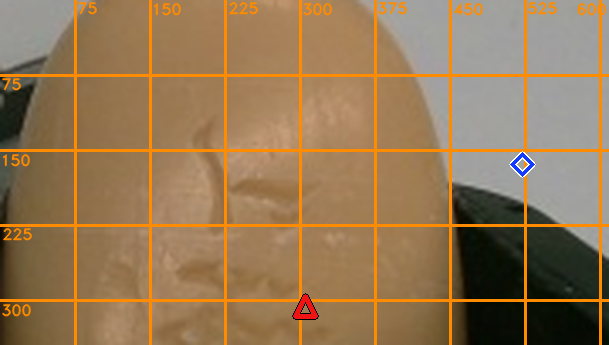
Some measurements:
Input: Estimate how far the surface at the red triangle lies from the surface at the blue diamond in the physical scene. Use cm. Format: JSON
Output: {"value_cm": 16.6}
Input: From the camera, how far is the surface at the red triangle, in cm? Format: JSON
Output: {"value_cm": 7.6}
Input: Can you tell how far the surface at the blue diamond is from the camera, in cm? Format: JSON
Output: {"value_cm": 23.0}
